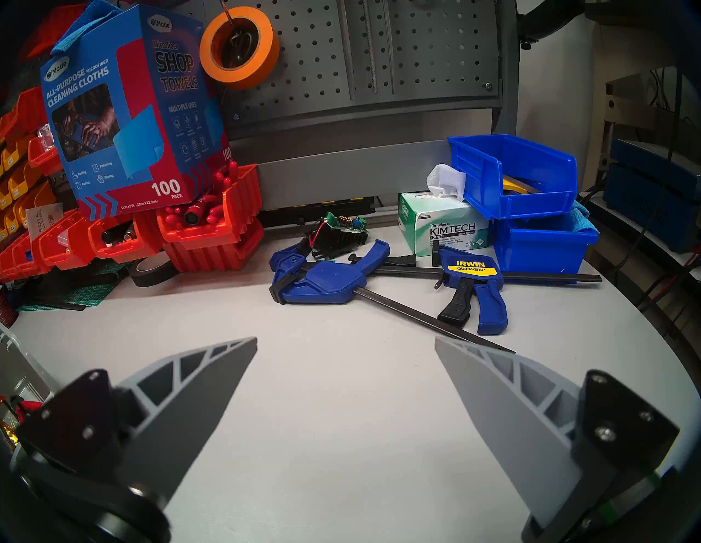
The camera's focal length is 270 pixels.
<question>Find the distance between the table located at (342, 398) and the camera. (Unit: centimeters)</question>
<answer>Roughly 23.6 cm.</answer>
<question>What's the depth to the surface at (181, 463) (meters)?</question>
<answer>About 0.061 m from the camera.</answer>
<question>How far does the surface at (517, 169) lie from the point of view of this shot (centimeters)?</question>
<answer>Its depth is about 38.4 cm.</answer>
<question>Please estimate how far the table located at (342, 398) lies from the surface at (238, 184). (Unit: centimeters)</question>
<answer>It comes to 29.8 cm.</answer>
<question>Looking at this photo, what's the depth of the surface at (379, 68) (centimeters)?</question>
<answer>Estimated at 38.1 cm.</answer>
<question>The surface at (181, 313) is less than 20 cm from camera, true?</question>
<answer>no</answer>
